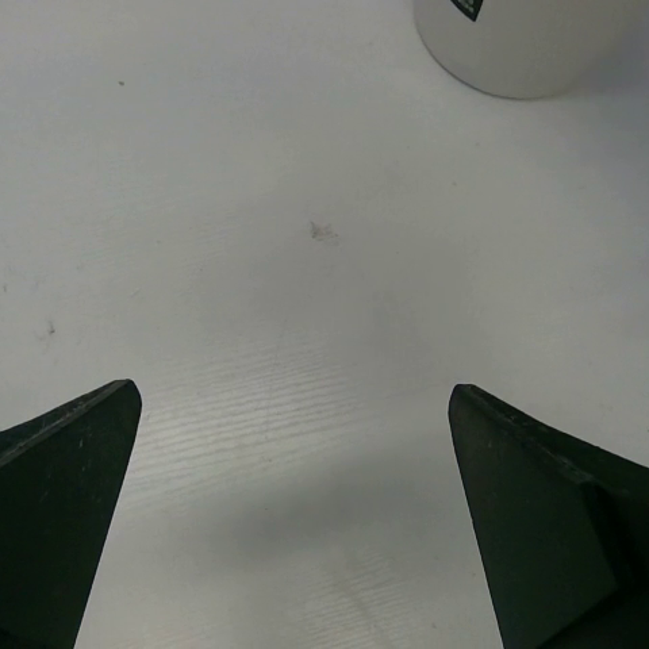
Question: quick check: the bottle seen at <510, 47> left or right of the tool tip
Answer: Right, judging by the image.

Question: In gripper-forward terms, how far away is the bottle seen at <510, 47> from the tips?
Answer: Something like 0.296 m.

